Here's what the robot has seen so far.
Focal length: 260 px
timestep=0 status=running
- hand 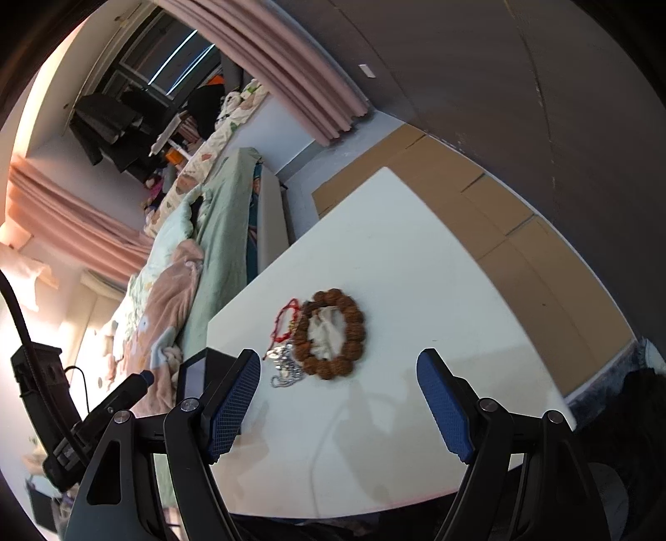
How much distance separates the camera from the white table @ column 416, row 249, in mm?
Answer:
238 millimetres
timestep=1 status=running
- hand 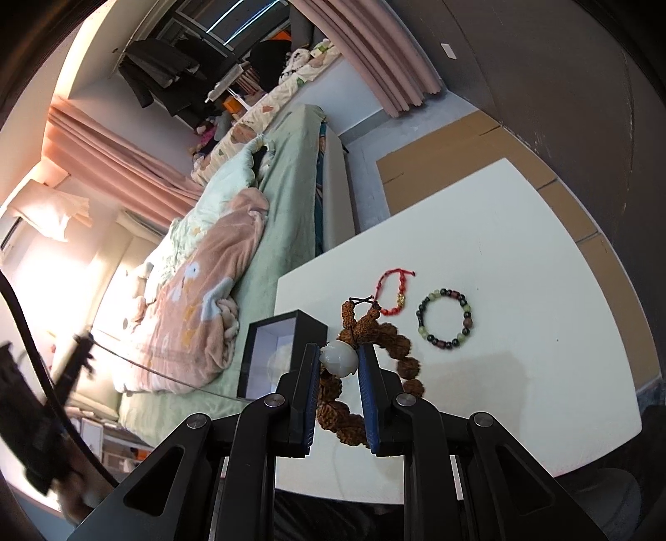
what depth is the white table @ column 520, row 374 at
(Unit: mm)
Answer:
170 millimetres
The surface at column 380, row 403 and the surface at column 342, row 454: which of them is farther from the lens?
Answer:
the surface at column 342, row 454
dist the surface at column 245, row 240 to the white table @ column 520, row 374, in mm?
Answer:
645 millimetres
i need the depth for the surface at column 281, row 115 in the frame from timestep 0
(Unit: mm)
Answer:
1380 millimetres
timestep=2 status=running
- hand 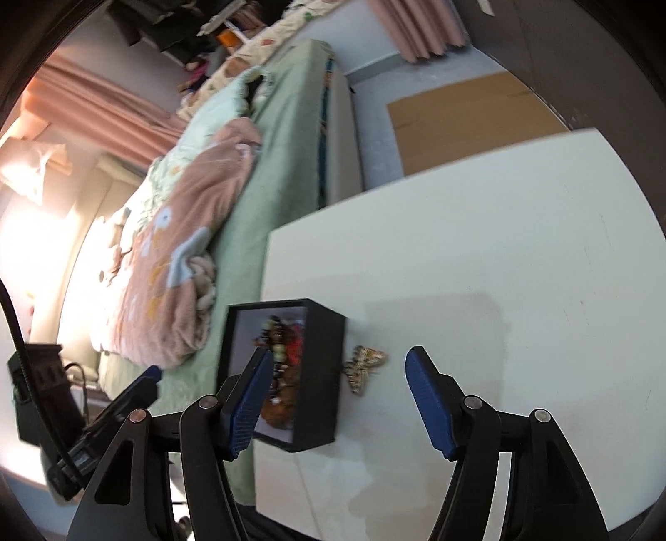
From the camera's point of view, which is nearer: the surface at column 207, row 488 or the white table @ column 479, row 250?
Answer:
the surface at column 207, row 488
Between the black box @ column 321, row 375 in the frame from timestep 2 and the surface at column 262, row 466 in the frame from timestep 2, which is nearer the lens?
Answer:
the black box @ column 321, row 375 in the frame from timestep 2
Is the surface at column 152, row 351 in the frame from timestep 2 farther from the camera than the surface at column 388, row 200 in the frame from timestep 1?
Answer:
no
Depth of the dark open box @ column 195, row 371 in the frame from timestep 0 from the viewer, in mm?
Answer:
357 millimetres
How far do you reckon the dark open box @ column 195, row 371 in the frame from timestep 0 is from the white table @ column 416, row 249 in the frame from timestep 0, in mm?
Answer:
372 millimetres
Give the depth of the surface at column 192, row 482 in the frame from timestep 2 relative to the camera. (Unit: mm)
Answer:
40 millimetres
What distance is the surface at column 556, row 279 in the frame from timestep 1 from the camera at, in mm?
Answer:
177 millimetres
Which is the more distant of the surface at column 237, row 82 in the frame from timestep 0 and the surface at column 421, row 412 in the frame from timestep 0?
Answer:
the surface at column 237, row 82 in the frame from timestep 0
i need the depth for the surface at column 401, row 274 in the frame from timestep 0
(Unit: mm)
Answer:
238 millimetres
